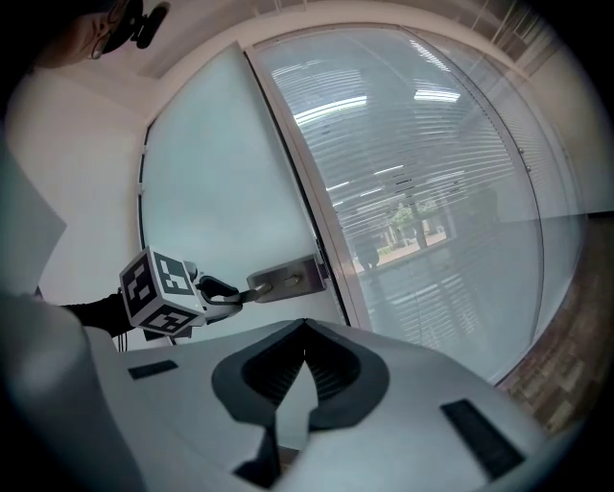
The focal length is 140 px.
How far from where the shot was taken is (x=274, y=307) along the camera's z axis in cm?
40.6

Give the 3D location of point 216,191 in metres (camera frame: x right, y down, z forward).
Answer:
(-0.311, -0.186, 0.430)

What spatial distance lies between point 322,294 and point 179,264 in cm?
33.1

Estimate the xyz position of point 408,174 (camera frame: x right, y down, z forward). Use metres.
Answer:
(0.282, -0.202, 0.335)

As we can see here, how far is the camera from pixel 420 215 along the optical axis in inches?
13.16

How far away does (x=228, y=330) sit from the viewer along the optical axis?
1.442ft

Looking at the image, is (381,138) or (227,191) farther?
(227,191)

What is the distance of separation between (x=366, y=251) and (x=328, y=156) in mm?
281

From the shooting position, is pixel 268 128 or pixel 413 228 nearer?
pixel 413 228

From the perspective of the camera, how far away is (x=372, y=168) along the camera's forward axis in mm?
350

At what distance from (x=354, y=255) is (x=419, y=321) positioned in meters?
0.29

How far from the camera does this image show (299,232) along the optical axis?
39.1 cm

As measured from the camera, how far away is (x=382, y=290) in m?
0.36

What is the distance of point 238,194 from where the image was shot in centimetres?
41.6

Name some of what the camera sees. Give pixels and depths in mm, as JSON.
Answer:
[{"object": "frame post", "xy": [317, 226], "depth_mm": 377}, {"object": "fixed pane", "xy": [432, 193], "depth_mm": 326}]

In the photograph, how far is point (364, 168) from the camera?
0.35m

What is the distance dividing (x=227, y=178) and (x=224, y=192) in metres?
0.05
